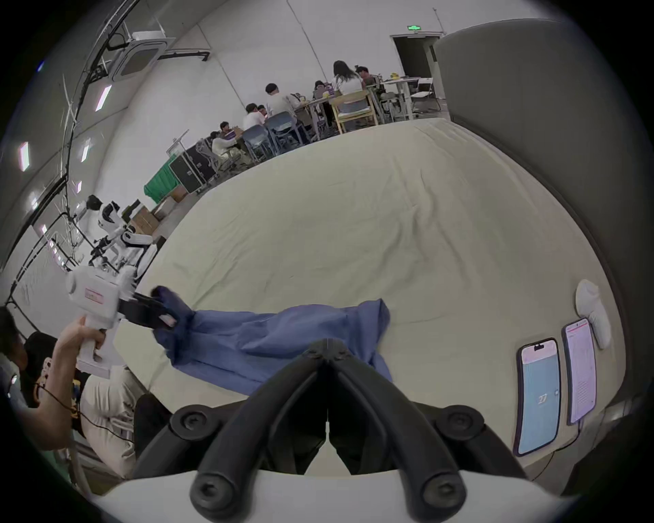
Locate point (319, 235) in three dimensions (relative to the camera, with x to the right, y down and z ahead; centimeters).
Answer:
(-1.8, -6.4, 46.1)

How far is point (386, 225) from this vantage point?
0.405 metres

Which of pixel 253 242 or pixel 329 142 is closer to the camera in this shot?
pixel 253 242

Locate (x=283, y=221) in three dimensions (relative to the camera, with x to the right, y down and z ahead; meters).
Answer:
(-0.131, -0.121, 0.567)

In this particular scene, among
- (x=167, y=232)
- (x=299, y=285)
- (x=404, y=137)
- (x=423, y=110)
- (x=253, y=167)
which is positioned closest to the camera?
(x=299, y=285)

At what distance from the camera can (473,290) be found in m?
0.248

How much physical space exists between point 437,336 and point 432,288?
7.9cm

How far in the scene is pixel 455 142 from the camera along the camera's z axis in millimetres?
565

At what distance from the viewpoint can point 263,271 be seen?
1.472 ft

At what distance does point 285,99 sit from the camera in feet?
7.262

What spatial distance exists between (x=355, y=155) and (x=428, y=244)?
1.900ft

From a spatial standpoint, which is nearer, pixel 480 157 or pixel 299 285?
pixel 299 285

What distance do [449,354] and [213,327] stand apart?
0.443 metres

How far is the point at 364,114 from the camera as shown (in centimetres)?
208.4

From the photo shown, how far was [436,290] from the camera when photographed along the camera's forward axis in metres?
0.275

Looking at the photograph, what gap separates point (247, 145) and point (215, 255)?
11.142ft

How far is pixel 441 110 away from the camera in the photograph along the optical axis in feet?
9.174

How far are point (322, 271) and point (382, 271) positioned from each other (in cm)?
11.9

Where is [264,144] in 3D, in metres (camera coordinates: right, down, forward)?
(-1.160, -2.197, 3.104)

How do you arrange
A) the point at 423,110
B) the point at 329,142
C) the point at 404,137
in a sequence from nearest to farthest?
1. the point at 404,137
2. the point at 329,142
3. the point at 423,110

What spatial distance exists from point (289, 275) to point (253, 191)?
2.209ft

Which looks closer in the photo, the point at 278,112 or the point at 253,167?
the point at 253,167

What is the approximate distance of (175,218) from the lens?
14.576 feet
